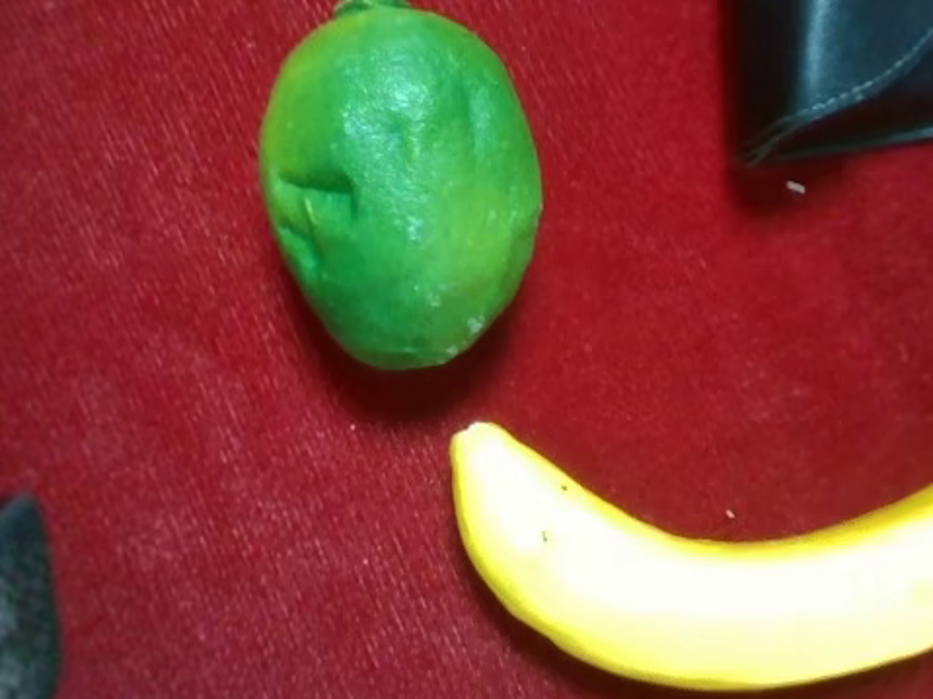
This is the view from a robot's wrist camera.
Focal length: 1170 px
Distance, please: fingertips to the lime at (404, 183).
The lime at (404, 183) lies roughly 0.130m from the fingertips.
